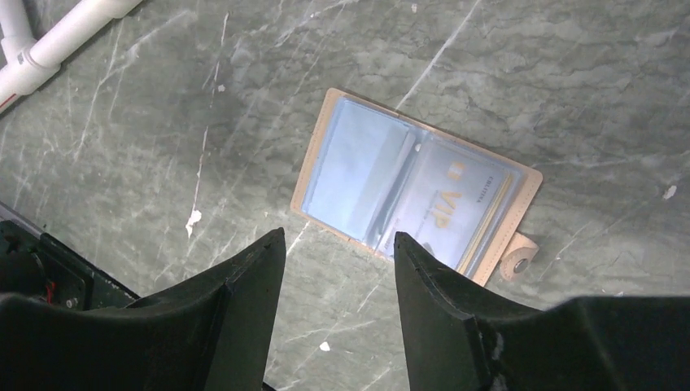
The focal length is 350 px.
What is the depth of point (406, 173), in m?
0.243
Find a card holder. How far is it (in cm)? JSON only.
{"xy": [394, 177], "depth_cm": 24.8}
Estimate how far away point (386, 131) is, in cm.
24.6
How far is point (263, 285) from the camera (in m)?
0.112
